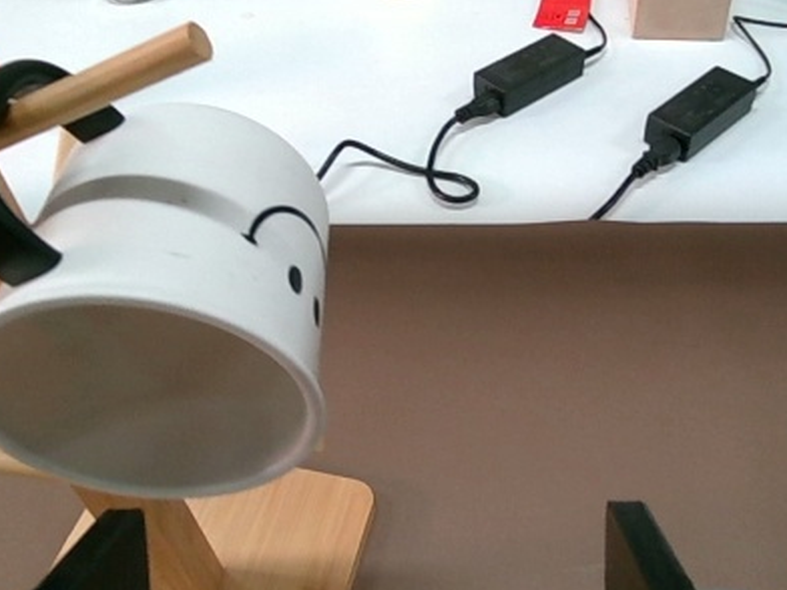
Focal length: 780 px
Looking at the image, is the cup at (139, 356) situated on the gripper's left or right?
From what I can see, left.
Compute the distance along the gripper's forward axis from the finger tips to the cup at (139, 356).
5.1 cm from the fingertips.
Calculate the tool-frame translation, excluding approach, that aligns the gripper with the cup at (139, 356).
The gripper should go 7.0 cm to the left and 2.3 cm up.
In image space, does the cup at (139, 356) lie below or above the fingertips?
In the picture, the cup at (139, 356) is above the fingertips.
